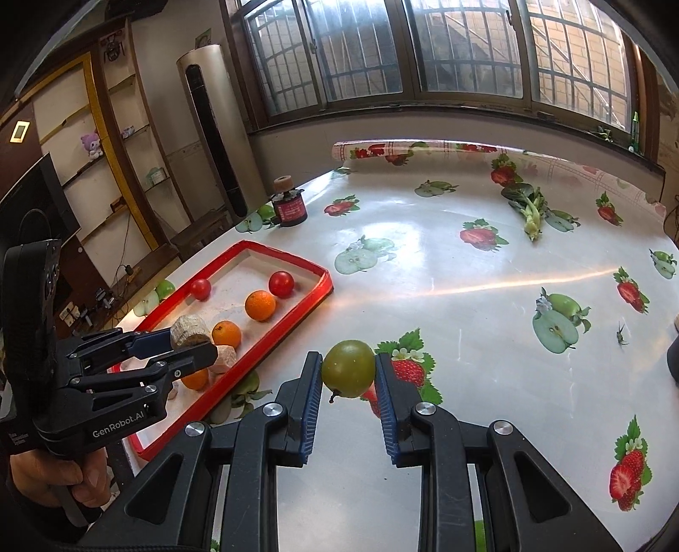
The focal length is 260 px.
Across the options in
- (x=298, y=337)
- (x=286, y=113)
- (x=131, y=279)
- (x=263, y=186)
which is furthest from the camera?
(x=263, y=186)

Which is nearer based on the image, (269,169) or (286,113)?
(286,113)

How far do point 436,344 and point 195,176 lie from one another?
230.7 cm

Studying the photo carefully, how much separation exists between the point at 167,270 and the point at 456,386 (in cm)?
191.1

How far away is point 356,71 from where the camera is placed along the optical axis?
124.8 cm

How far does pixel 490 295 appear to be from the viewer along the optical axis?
0.264 metres

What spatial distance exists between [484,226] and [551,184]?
26.5 centimetres

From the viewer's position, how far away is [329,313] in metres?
0.295

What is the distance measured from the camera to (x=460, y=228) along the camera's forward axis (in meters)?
0.368

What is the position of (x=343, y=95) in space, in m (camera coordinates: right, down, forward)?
(-0.019, -1.357, 1.431)

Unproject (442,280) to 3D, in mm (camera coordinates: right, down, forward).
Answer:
(114, -14, 297)

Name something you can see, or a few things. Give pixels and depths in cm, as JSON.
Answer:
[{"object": "tray", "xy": [297, 316], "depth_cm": 27.6}, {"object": "green round fruit", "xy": [347, 368], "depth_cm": 11.4}]

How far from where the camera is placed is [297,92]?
5.259ft

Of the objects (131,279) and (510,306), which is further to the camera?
(131,279)

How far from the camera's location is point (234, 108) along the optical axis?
58.58 inches

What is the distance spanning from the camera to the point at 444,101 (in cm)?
102.4

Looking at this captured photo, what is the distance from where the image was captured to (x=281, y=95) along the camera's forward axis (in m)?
1.680

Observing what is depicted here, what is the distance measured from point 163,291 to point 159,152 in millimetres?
1820
